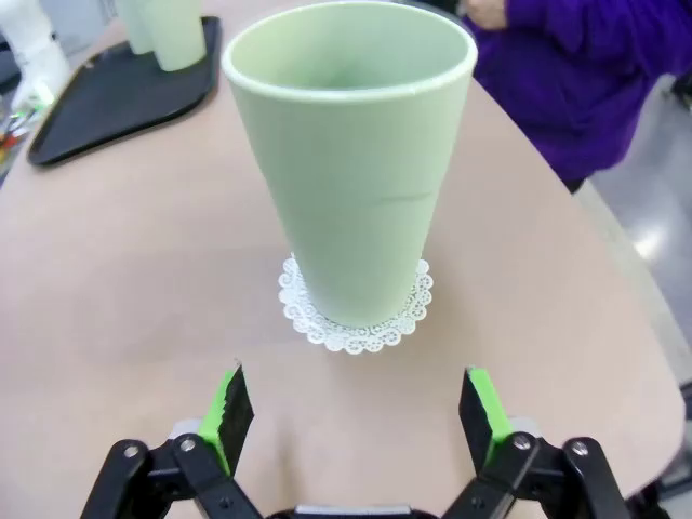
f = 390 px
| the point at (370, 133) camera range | 10.3 cm |
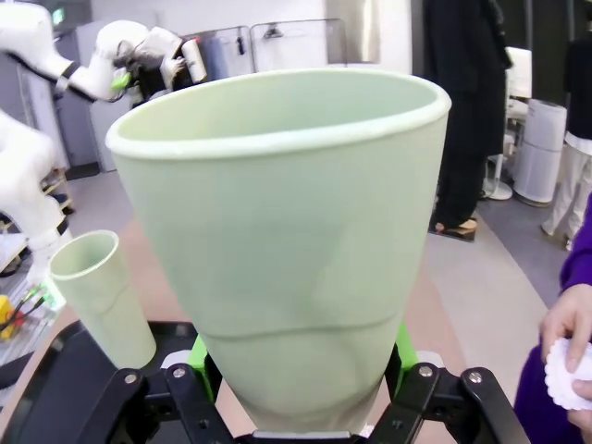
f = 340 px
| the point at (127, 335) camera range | 32.6 cm |
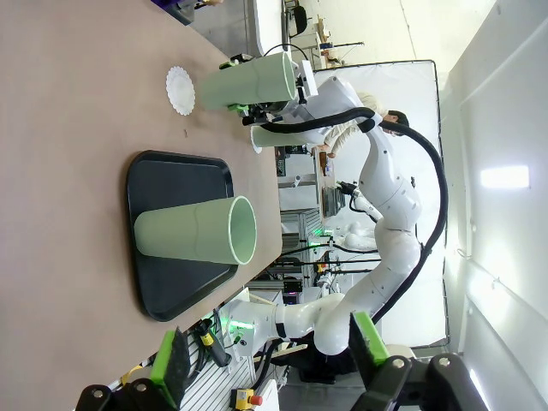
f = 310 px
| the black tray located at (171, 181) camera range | 51.7 cm |
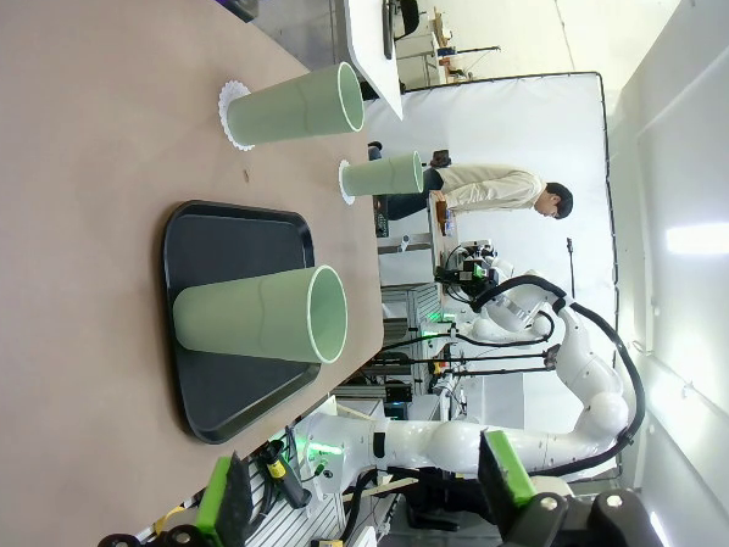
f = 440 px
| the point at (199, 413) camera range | 43.7 cm |
